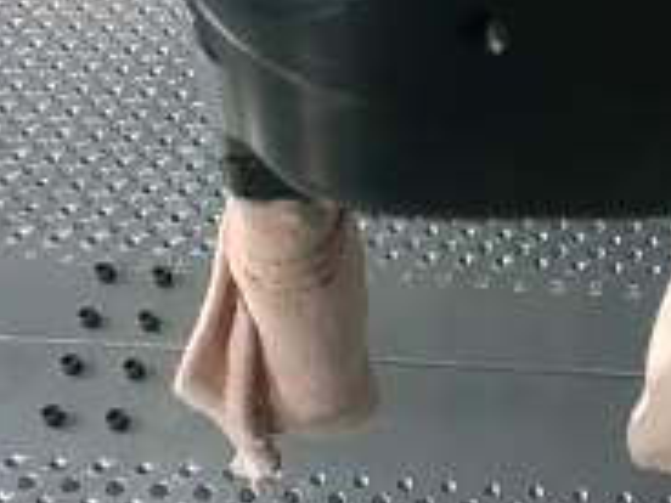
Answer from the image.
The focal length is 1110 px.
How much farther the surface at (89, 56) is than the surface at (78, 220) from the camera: 96 millimeters.
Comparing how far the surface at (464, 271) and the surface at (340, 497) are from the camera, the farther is the surface at (464, 271).
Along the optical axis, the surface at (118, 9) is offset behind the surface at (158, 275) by 161 millimeters.
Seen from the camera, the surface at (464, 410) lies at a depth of 522 millimeters.
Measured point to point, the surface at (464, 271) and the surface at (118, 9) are 318 millimeters apart.
